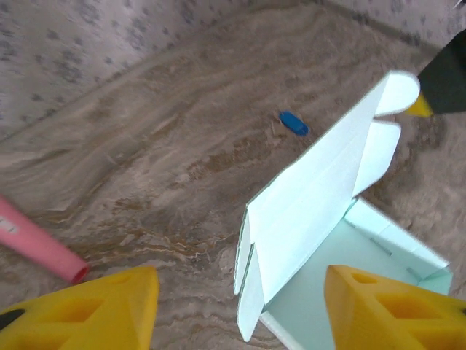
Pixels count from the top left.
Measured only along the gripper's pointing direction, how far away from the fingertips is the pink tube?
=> 14.1 cm.
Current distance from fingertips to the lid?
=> 14.0 cm.
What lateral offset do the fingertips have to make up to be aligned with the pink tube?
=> 19.2 cm left.
